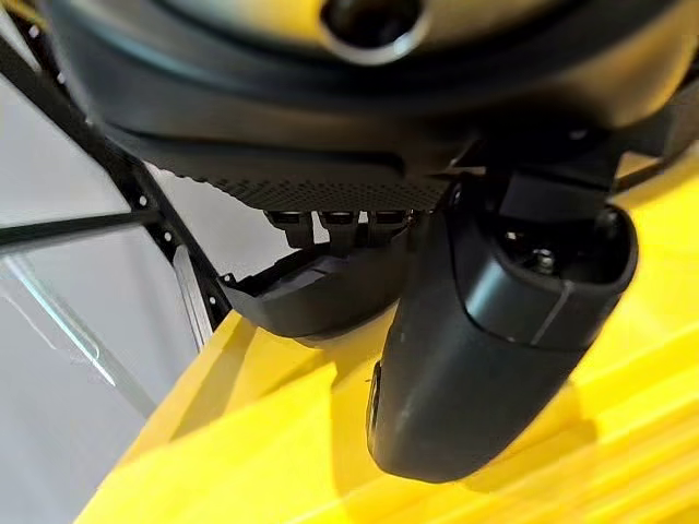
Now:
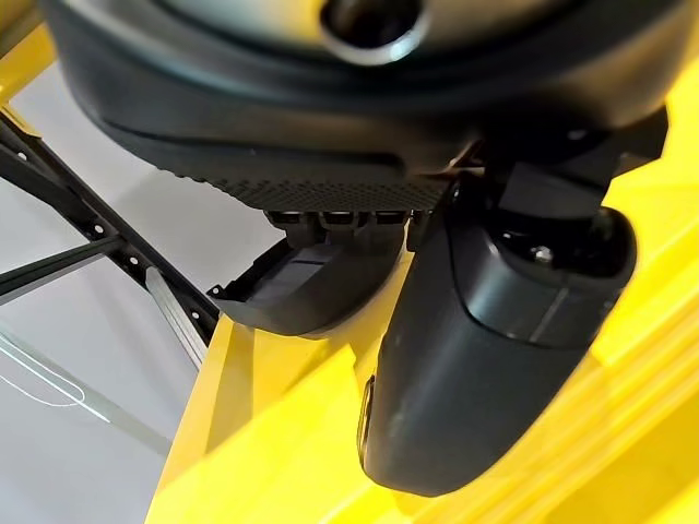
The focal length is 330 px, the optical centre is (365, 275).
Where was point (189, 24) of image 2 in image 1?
on the gripper
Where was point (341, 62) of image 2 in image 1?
on the gripper
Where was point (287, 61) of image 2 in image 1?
on the gripper
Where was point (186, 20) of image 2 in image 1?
on the gripper
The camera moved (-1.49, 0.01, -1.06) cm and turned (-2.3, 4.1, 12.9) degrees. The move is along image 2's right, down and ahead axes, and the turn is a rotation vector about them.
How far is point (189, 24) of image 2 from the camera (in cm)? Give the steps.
In image 1: it moves with the camera, so can't triangulate
Estimated depth ≈ 4.0 cm
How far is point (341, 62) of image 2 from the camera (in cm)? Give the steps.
In image 1: it moves with the camera, so can't triangulate
Estimated depth ≈ 4.3 cm
